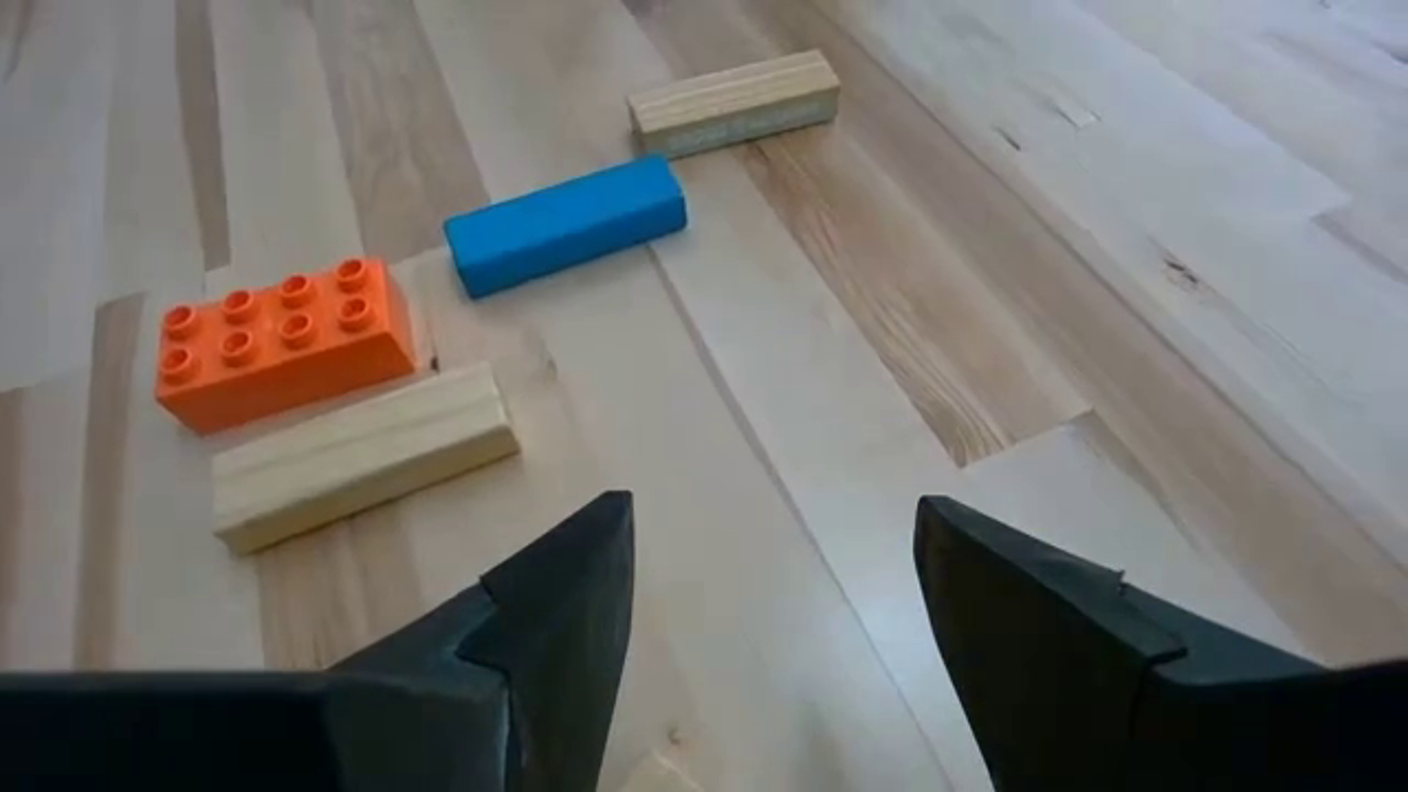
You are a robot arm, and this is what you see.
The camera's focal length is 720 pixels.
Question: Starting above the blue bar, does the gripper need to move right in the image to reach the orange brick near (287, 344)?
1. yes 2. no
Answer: 2. no

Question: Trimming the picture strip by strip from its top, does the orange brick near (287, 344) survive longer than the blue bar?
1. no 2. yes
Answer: 2. yes

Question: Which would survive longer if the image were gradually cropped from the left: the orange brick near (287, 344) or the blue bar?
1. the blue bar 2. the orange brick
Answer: 1. the blue bar

